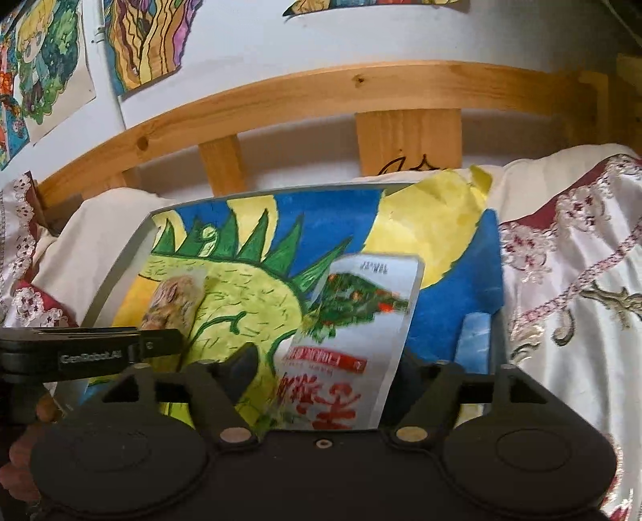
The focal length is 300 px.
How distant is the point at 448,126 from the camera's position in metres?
0.276

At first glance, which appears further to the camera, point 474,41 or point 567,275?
point 474,41

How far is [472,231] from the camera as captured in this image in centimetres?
18.9

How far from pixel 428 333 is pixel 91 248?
1.328ft

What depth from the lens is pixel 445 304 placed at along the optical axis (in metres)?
0.181

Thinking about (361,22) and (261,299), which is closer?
(261,299)

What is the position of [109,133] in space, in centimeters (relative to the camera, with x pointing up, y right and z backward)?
(24.2, -36.3, -36.5)

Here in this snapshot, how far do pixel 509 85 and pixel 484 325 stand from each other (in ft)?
0.902

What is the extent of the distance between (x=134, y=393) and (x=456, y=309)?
0.173m

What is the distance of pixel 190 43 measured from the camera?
28.5cm

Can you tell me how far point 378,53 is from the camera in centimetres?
28.8

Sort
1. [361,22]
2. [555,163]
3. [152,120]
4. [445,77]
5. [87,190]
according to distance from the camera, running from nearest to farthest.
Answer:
[555,163], [445,77], [361,22], [152,120], [87,190]

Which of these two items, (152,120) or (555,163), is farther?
(152,120)

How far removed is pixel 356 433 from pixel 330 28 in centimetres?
40.1

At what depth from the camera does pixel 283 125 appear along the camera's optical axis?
1.031 feet

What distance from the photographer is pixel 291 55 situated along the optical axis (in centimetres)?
29.9

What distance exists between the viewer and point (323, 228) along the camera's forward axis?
0.831 ft

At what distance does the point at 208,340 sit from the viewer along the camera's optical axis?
0.722 ft

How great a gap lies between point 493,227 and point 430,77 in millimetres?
190

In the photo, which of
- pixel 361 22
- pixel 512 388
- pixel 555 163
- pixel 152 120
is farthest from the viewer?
pixel 152 120

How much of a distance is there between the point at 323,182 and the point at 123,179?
0.965ft

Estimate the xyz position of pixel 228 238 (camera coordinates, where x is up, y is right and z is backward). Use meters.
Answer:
(0.038, -0.094, -0.281)

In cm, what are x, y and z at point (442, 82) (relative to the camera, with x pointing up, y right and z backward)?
(20.1, 12.1, -24.6)
